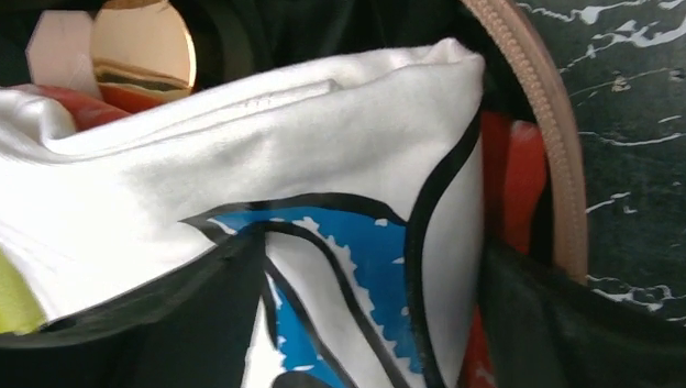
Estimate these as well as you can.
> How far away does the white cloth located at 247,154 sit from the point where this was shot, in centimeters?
11.3
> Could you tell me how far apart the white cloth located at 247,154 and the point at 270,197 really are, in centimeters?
1.3
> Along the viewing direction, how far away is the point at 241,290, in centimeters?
13.5
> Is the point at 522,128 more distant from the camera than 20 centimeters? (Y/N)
N
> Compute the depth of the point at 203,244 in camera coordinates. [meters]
0.144
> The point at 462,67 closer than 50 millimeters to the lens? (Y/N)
N
